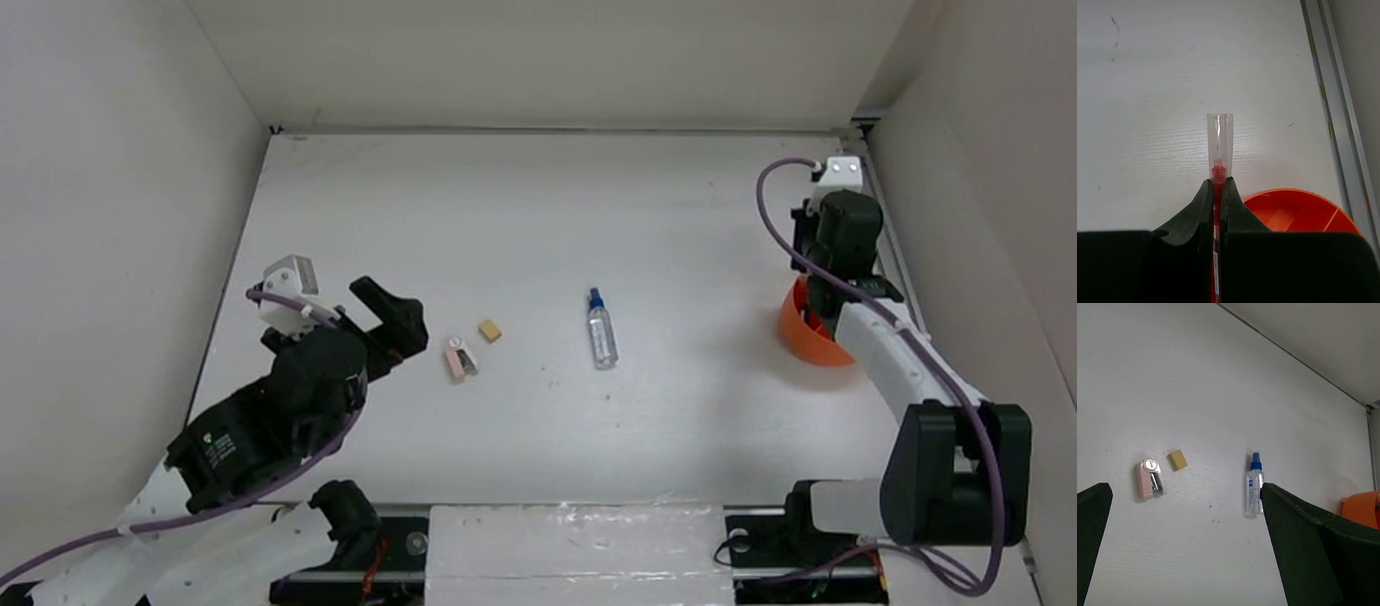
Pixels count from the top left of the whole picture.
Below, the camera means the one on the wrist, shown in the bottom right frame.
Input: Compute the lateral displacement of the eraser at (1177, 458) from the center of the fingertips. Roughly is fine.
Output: 25 mm to the left
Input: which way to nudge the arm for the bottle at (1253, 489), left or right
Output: right
